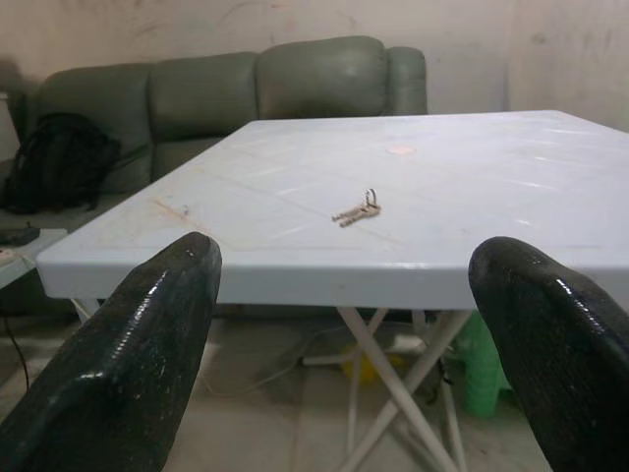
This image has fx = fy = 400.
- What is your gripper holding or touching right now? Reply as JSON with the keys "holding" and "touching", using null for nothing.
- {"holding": null, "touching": null}
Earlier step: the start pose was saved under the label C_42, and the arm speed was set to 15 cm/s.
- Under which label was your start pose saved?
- Label C_42
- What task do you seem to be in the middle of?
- Probably picking up the keys
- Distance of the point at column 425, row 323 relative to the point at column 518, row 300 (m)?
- 0.806 metres
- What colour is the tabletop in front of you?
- The tabletop is white.
